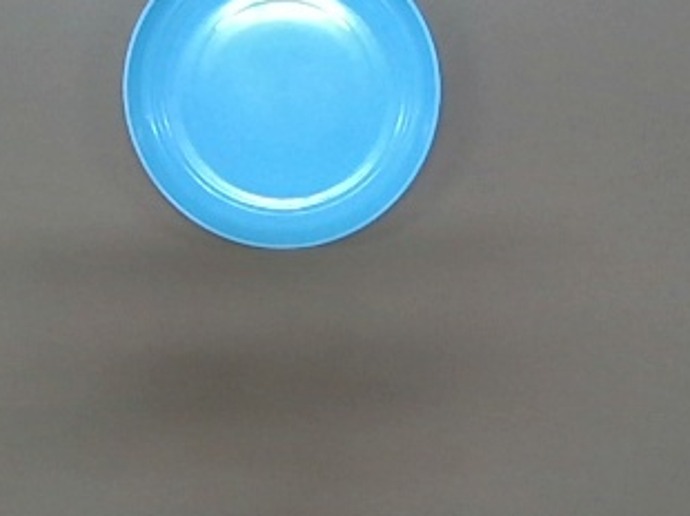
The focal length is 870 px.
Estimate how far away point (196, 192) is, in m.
0.557
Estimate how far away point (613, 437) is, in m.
0.618
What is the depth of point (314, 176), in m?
0.566
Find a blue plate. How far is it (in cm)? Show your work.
Position in the image: (281, 61)
Opposite edges: (123, 90), (439, 90)
Size in the image = 439 - 123 = 316 px
Real size ≈ 19.8 cm
Distance = focal length · real size / size in the image = 870 · 19.8 / 316 = 54.5 cm
